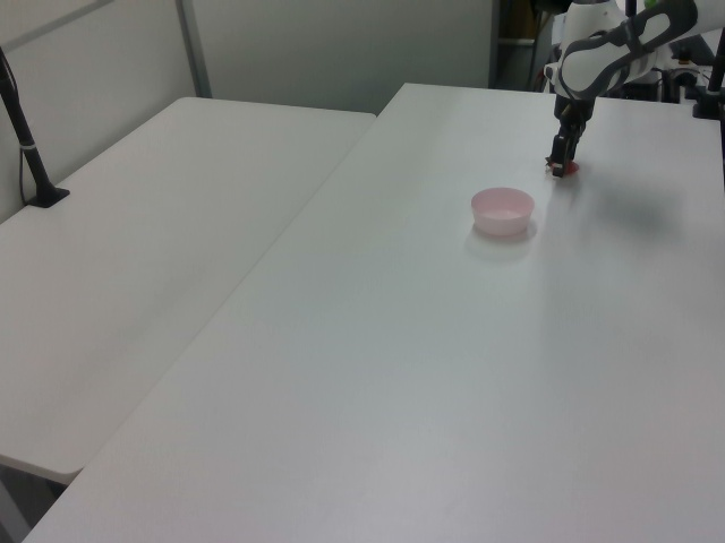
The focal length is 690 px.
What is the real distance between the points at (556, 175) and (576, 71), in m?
0.298
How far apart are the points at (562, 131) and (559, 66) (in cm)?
13.0
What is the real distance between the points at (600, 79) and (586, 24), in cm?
14.2
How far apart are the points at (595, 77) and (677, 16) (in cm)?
16.2
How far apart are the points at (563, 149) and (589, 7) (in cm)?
27.0
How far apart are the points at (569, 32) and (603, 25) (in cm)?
6.1
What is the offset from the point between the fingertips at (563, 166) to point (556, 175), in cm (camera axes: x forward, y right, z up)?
-3.5, -2.4, -2.4
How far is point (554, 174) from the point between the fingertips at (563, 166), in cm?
5.0
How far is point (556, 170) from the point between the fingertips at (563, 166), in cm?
5.4
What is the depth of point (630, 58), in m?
1.099
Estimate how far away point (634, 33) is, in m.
1.077
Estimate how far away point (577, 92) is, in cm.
119.2
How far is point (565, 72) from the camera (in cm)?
118.9
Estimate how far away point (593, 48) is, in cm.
114.1
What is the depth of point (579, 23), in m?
1.234
